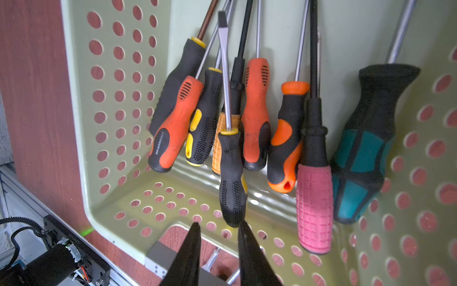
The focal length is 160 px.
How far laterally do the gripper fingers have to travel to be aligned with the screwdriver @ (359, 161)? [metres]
right: 0.090 m
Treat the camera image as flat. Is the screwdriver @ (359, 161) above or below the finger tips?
above
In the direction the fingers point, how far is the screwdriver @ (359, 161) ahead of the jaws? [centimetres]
2.2 cm
